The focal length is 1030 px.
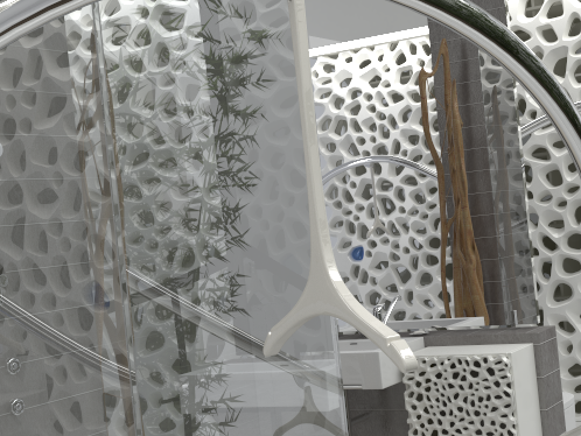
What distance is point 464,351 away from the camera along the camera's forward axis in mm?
4102

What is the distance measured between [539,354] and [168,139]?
2.28 m

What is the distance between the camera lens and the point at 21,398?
2.40m

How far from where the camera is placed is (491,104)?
14.1 ft

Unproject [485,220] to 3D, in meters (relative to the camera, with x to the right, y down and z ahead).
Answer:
(0.83, 0.01, 4.34)

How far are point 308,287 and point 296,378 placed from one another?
1156 millimetres

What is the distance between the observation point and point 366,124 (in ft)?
15.2

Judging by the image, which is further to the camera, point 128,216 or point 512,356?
point 512,356

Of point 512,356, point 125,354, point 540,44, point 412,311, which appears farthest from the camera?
point 540,44

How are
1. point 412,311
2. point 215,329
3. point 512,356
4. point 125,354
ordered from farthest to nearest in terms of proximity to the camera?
point 412,311 > point 512,356 > point 215,329 > point 125,354

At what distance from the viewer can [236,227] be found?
2.53 m

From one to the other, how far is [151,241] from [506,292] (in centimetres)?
237

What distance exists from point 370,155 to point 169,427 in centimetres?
255

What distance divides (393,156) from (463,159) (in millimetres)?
342

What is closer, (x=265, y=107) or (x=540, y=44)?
(x=265, y=107)

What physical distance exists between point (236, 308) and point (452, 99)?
86.2 inches

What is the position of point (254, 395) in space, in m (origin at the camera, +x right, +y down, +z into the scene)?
(-0.08, 0.43, 2.53)

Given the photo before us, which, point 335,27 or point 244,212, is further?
point 335,27

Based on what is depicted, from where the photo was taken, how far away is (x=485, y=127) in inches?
170

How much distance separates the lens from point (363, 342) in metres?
4.50

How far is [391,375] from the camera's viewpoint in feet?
13.6

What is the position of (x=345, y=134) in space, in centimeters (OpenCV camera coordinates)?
(25, -38, 470)

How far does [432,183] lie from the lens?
4.47 m
